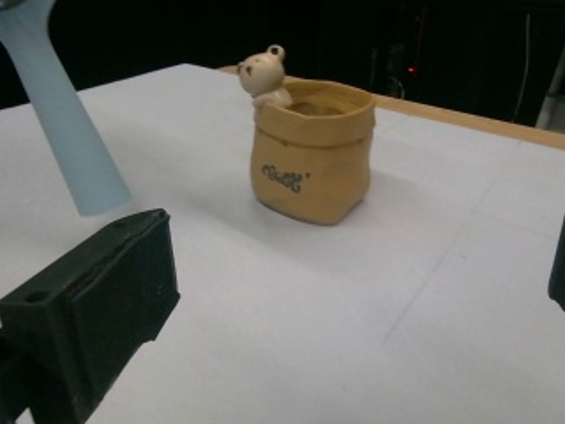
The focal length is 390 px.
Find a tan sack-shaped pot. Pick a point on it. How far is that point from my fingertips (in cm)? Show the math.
Where the fingertips would meet: at (359, 234), depth ≈ 11.2 cm
Tan sack-shaped pot: at (313, 154), depth ≈ 22.9 cm
Forward = object depth − fingertip depth = 22.9 − 11.2 = 11.7 cm
Right of the fingertips ≈ -1.8 cm
Down from the fingertips ≈ -4.0 cm
Total distance = √(forward² + right² + down²) = √(11.7² + (-1.8)² + (-4.0)²) = 12.5 cm
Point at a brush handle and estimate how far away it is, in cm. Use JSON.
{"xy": [66, 124], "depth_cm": 21.2}
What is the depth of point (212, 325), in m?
0.190
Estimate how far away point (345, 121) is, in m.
0.220
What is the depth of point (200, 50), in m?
1.370
